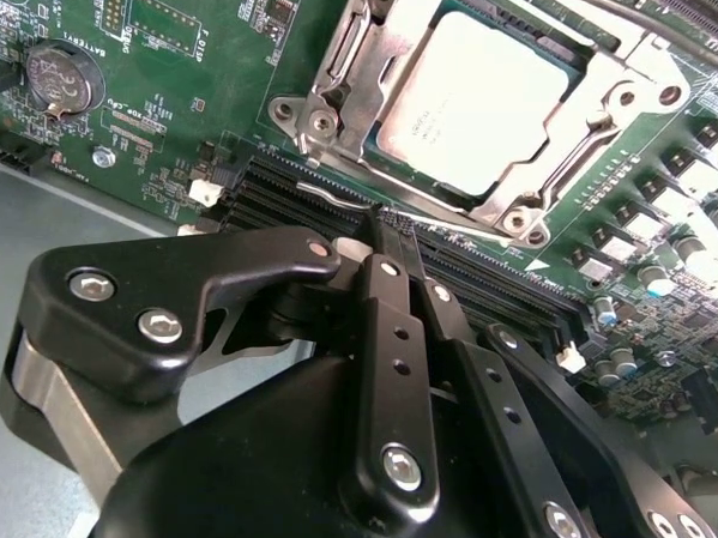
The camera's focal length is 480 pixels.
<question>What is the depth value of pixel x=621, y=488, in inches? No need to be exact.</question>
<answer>3</answer>
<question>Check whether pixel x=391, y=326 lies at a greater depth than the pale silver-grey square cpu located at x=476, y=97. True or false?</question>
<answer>False.</answer>
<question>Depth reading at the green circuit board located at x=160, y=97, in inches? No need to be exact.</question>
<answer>6</answer>
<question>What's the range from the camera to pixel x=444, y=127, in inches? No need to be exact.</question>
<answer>5</answer>
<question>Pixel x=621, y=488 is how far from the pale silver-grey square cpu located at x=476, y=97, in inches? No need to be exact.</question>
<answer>4</answer>
